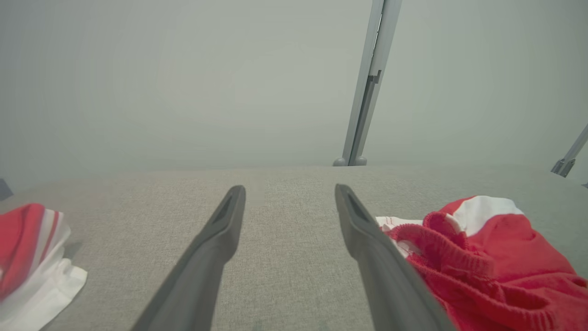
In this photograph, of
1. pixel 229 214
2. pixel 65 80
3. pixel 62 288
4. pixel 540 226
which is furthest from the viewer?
pixel 65 80

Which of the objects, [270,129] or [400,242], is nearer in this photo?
[400,242]

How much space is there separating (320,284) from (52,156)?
0.76 metres

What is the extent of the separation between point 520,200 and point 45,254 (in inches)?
23.30

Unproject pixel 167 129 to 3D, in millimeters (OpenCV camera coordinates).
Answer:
(-330, -123, 581)

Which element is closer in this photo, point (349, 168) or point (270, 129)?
point (349, 168)

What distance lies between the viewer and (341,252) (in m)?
0.23

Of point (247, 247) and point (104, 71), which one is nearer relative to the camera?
point (247, 247)

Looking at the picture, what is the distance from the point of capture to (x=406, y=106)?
0.68m

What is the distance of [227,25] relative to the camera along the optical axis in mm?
490

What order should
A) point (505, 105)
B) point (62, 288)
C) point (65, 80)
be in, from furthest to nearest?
point (505, 105), point (65, 80), point (62, 288)

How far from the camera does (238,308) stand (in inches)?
6.98

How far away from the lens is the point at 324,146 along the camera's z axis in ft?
2.30

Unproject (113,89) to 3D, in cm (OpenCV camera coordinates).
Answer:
(-42.2, -20.3, 50.9)

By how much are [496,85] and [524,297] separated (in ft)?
2.66

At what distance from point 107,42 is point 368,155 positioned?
74.6 cm

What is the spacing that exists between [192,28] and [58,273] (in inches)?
19.97

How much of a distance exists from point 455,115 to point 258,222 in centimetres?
77.1

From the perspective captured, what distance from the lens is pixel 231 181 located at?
0.35 metres

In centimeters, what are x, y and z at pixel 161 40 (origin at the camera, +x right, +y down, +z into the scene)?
(-29.3, -29.8, 48.1)

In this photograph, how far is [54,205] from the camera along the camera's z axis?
281 millimetres

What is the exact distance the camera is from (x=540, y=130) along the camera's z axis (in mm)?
817

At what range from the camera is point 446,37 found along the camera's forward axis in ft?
1.93
